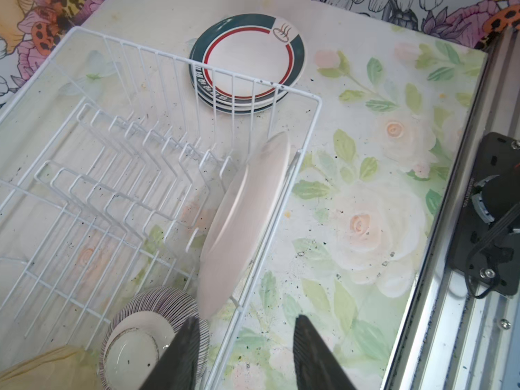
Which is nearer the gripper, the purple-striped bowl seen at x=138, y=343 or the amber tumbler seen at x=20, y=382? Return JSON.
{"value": "purple-striped bowl"}

